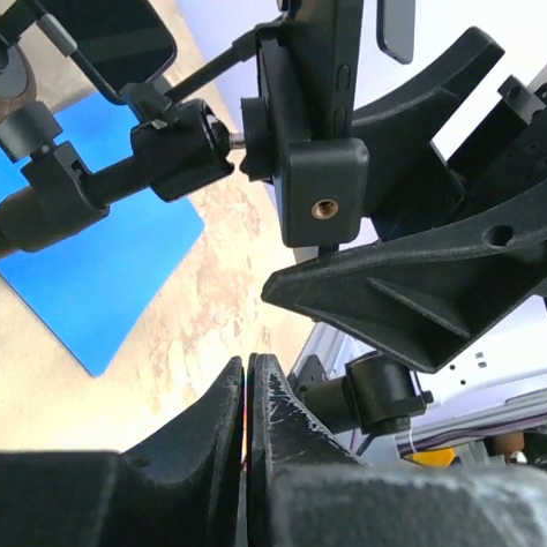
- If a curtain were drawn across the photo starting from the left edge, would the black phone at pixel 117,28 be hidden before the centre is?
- Yes.
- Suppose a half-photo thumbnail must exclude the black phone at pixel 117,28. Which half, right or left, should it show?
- Right.
